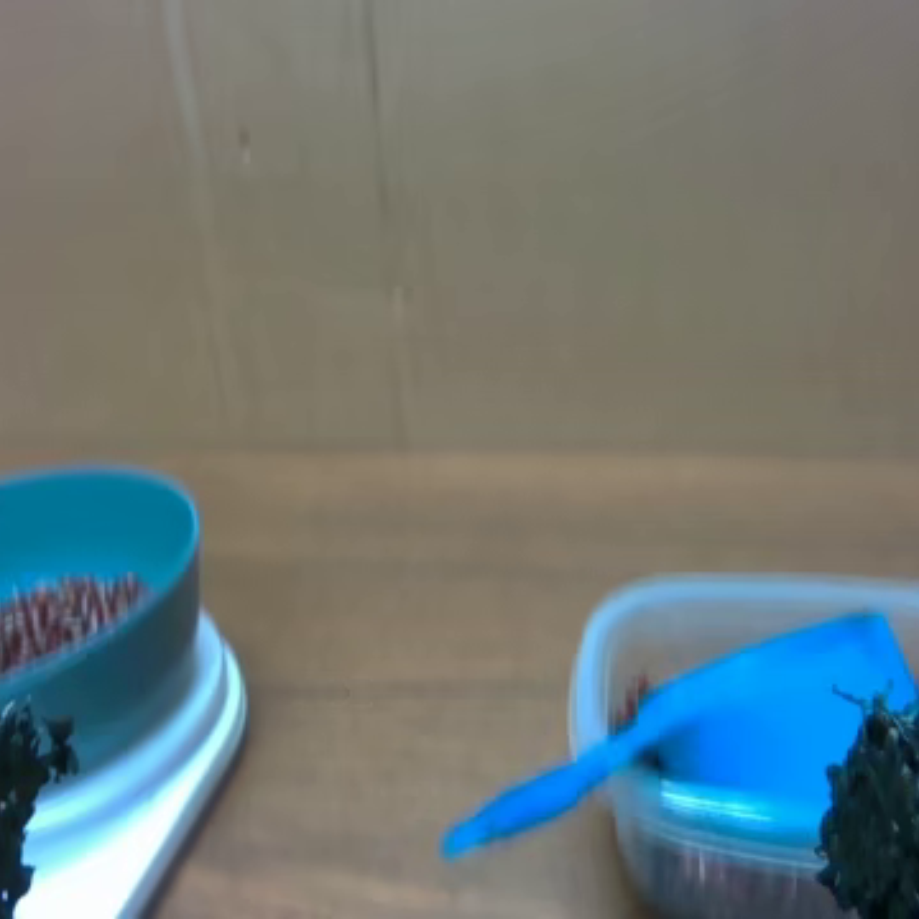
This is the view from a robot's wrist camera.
Can you tell me the distance from the gripper's fingers to the bowl seen at column 100, row 522? Answer in centimeters. Answer: The gap is 34.1 centimetres.
Could you tell me how far to the left or right the small blue scoop seen at column 746, row 726 is from the fingers? Answer in centimeters. Answer: My estimate is 8.5 centimetres to the right.
how far do I still have to push forward to be even with the small blue scoop seen at column 746, row 726
Answer in centimeters. Answer: About 11.3 centimetres along the axis.
